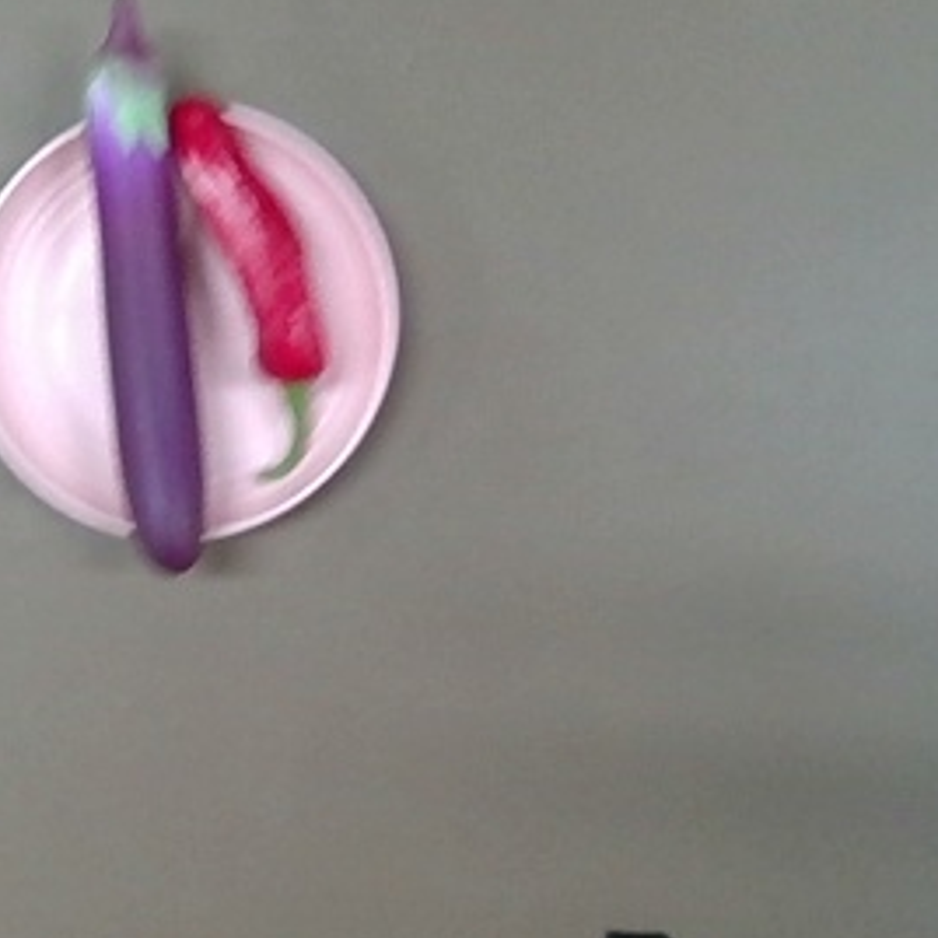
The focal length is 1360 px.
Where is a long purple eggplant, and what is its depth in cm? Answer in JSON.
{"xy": [141, 218], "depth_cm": 57.6}
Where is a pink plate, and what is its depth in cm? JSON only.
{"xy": [33, 316], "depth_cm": 63.8}
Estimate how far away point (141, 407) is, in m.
0.58
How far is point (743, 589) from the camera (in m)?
0.65
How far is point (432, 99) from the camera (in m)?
0.64
